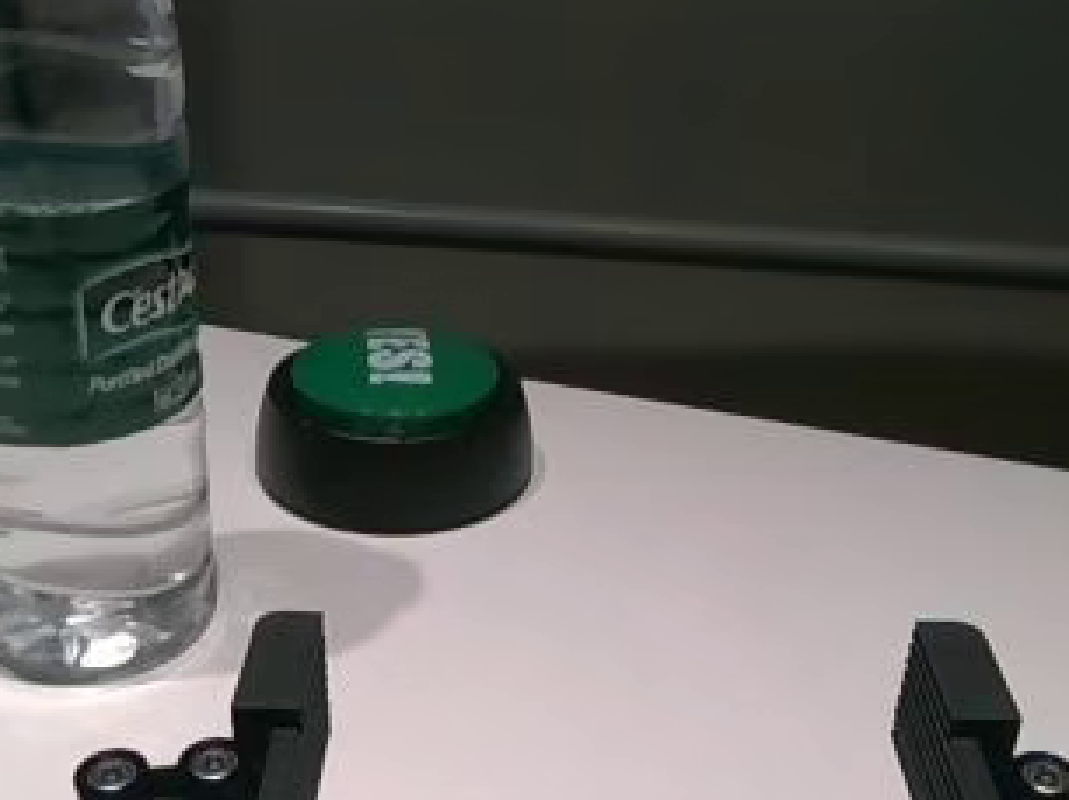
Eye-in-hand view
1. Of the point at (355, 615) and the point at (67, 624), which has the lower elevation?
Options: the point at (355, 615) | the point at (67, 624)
the point at (355, 615)
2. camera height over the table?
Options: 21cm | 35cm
21cm
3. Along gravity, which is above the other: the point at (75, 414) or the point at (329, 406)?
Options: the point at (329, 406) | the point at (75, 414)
the point at (75, 414)
